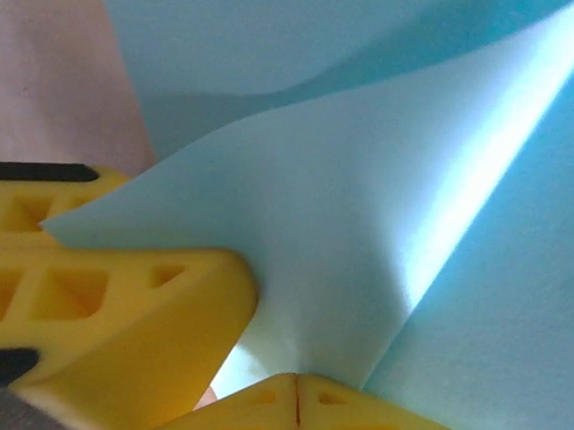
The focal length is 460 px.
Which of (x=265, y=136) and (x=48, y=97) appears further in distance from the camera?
(x=48, y=97)

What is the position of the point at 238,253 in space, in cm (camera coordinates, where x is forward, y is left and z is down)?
(8.3, 0.9, 0.7)

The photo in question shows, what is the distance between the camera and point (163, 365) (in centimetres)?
7.4

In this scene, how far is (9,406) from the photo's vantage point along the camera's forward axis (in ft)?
0.200

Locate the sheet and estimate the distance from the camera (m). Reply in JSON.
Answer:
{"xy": [386, 209], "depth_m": 0.064}

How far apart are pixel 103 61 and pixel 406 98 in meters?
0.081

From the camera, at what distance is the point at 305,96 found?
2.72 inches

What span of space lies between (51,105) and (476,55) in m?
0.129

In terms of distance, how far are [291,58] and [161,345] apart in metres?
0.049

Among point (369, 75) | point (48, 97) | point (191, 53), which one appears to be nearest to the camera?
point (369, 75)

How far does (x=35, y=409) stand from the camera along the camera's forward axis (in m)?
0.062

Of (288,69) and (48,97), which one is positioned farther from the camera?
(48,97)

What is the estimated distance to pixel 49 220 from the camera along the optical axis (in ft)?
0.260

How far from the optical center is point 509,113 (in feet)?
0.165

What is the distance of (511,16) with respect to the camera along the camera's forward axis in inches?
1.87

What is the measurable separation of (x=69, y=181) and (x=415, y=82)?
7.0 cm

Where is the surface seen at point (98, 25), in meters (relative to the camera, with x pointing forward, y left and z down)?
(0.105, 0.043, -0.043)

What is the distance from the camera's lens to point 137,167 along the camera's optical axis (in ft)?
0.376
